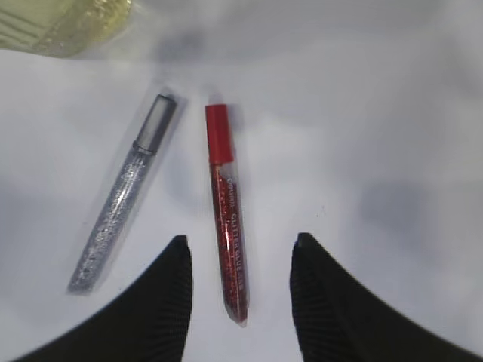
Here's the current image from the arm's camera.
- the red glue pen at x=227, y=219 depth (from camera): 0.20 m
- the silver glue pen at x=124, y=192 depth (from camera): 0.21 m
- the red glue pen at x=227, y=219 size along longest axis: 0.13 m
